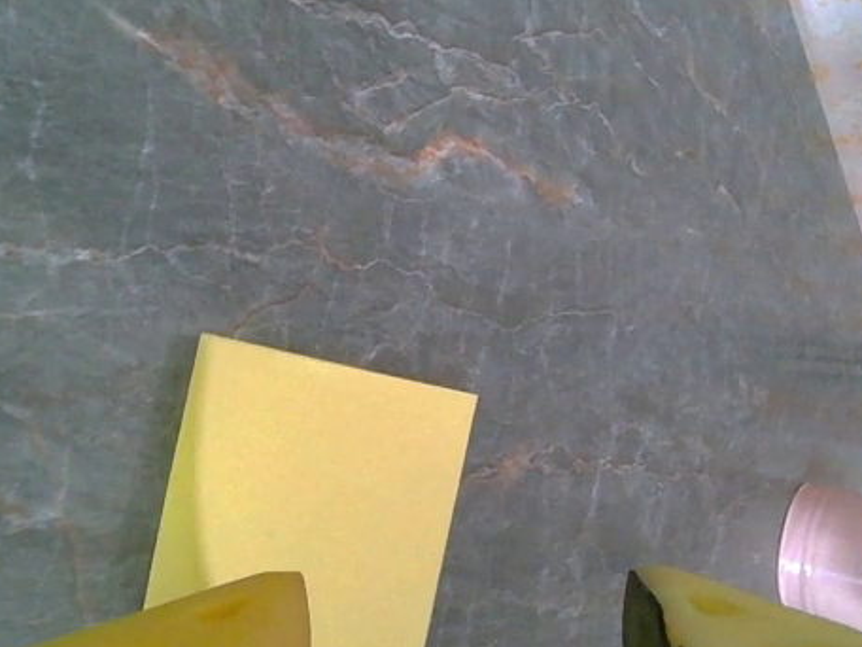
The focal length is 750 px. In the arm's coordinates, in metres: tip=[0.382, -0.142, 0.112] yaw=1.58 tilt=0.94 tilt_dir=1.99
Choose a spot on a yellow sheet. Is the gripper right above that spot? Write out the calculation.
Yellow sheet: at (316, 483)
Where the gripper would land: (100, 467)
Error right in the image: about 0.053 m
Error up in the image: about -0.016 m
Image right, in the arm's axes = (cos(yaw), sin(yaw)) = (cos(1.58), sin(1.58)) = (-0.009, 1.000)
Image up, in the arm's axes = (-sin(yaw), cos(yaw)) = (-1.000, -0.009)
Move = error right * image right + error up * image up = 0.053 * (-0.009, 1.000) + (-0.016) * (-1.000, -0.009) = (0.016, 0.053) m
Target = tip + move = (0.382, -0.142) + (0.016, 0.053) = (0.398, -0.089) m
Distance to move = sqrt(0.016^2 + 0.053^2) = 0.055 m
Lined up (within 0.02 m)? 0.055 >= 0.02, so no
